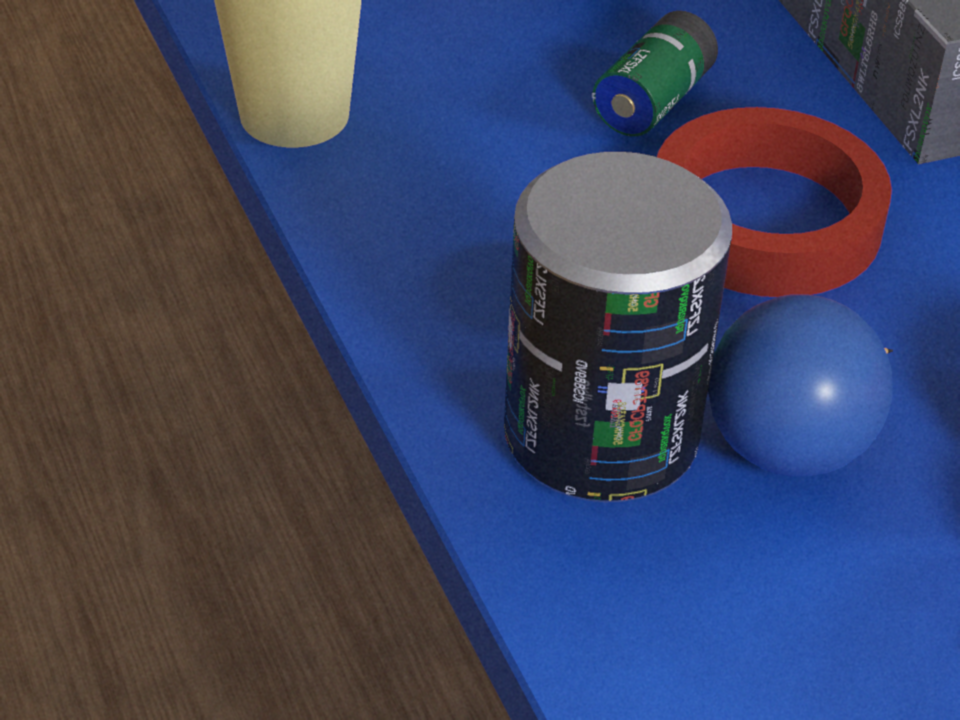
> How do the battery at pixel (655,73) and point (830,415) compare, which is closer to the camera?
That would be point (830,415).
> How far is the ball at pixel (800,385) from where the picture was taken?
637 millimeters, roughly.
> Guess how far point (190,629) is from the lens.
Close to 1470 millimeters.
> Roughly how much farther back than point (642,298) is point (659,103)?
Approximately 219 millimeters.
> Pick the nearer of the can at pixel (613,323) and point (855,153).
The can at pixel (613,323), by the look of it.
